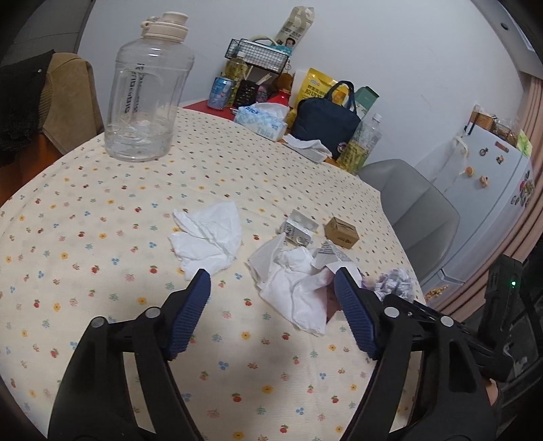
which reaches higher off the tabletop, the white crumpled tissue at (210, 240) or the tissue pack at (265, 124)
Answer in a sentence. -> It's the tissue pack.
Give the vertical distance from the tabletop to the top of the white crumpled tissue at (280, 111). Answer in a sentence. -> Its top is 9.5 cm up.
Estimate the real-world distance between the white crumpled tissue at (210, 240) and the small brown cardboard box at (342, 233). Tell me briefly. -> Roughly 18.9 cm in a straight line.
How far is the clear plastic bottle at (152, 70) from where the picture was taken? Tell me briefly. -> 18.2 cm.
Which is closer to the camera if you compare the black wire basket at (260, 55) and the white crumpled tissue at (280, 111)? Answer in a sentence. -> That would be the white crumpled tissue.
